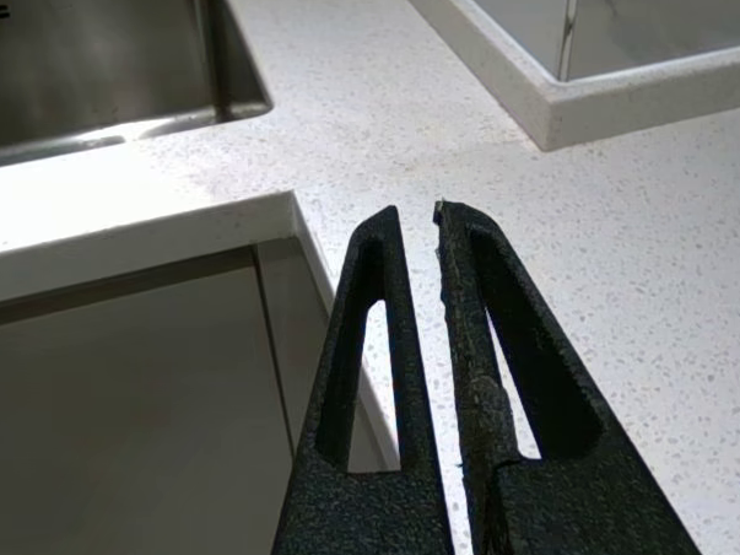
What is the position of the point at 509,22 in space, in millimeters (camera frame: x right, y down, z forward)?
(105, -192, 591)

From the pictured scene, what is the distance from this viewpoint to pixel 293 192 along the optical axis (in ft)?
1.765

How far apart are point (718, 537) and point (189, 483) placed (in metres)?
0.512

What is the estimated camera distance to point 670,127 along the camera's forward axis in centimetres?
57.6

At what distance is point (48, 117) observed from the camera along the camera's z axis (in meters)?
0.968

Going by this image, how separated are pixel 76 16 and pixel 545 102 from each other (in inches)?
23.85

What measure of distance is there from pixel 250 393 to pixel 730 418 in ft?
1.331

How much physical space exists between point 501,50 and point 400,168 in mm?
127

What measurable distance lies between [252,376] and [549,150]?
12.04 inches

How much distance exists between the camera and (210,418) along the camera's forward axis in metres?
0.690

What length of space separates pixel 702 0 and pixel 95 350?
19.78 inches

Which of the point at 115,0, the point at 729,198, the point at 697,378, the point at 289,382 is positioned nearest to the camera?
the point at 697,378

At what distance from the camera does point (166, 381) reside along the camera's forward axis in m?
0.644

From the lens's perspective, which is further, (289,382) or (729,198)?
(289,382)

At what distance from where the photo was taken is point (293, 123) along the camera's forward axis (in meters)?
0.598

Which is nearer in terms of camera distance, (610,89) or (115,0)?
(610,89)

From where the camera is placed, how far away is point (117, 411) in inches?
25.62

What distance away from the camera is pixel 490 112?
23.62 inches

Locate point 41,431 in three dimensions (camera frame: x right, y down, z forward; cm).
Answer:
(-26.5, 12.4, 64.1)

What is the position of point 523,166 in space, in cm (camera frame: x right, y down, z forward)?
(10.6, -7.7, 54.8)

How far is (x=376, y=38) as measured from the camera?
696mm

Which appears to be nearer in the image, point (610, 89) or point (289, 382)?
point (610, 89)

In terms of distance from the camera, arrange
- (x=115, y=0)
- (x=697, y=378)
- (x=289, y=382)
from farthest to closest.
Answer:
(x=115, y=0) > (x=289, y=382) > (x=697, y=378)
